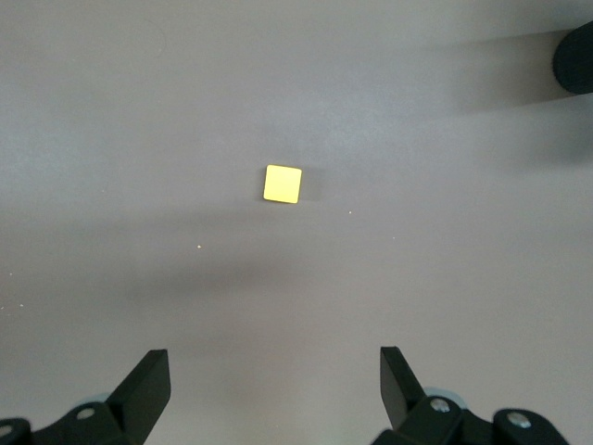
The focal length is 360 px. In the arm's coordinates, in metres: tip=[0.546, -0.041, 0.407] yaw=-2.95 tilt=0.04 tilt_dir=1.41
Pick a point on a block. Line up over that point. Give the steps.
Block: at (283, 180)
Where the gripper would land: (292, 222)
Offset right in the picture ~ -0.012 m
Offset up in the picture ~ 0.068 m
Picture right, in the arm's axes = (cos(yaw), sin(yaw)) = (cos(-2.95), sin(-2.95)) = (-0.982, -0.190)
Picture up, in the arm's axes = (-sin(yaw), cos(yaw)) = (0.190, -0.982)
Move = offset right * picture right + offset up * picture up = -0.012 * (-0.982, -0.190) + 0.068 * (0.190, -0.982) = (0.025, -0.064) m
Goal = tip + move = (0.546, -0.041) + (0.025, -0.064) = (0.571, -0.105) m
Distance to move = sqrt(0.025**2 + (-0.064)**2) = 0.069 m
Lined up before moving (within 0.02 m)? 0.069 >= 0.02, so no
